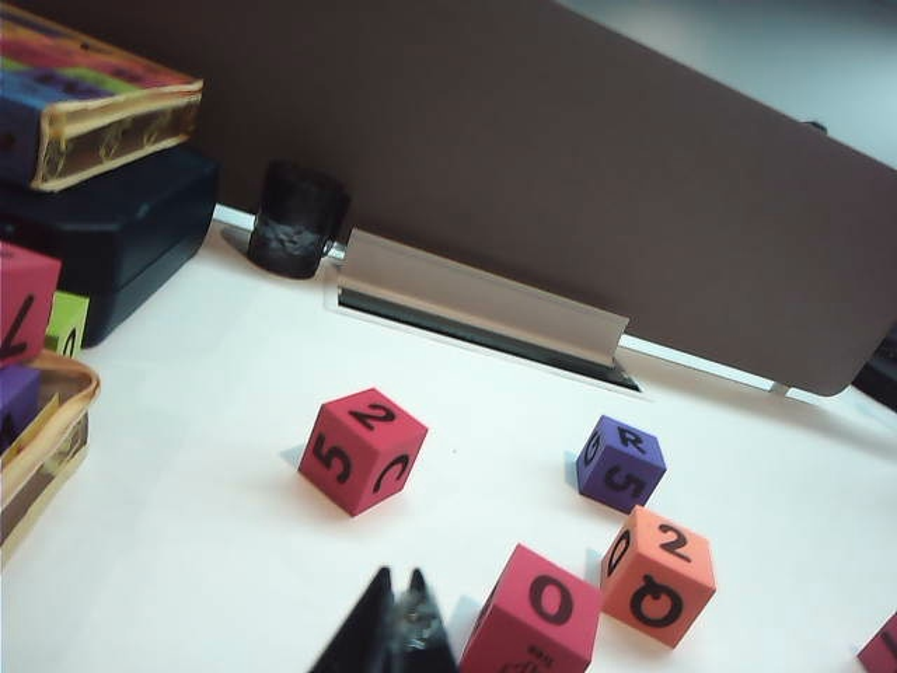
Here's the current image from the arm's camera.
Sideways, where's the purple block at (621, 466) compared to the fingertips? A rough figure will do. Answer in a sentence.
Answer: The side-to-side move that centers the gripper on the purple block at (621, 466) is 130 mm right.
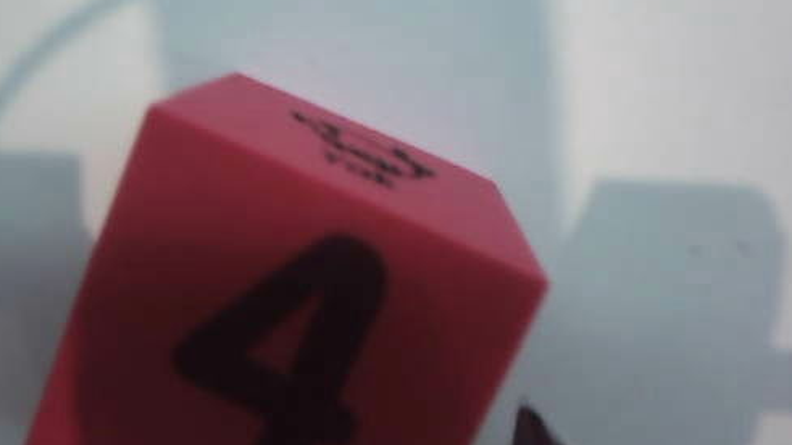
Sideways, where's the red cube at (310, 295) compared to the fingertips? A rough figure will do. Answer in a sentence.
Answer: The side-to-side move that centers the gripper on the red cube at (310, 295) is 9 mm right.
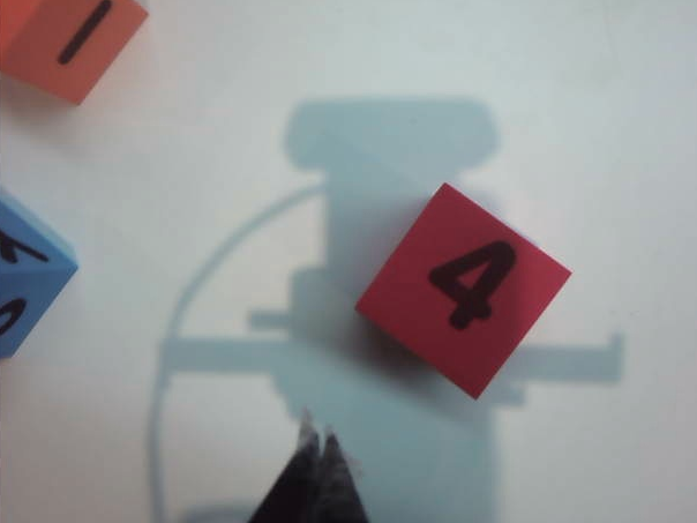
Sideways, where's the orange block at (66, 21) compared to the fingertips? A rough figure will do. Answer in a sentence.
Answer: The side-to-side move that centers the gripper on the orange block at (66, 21) is 105 mm left.
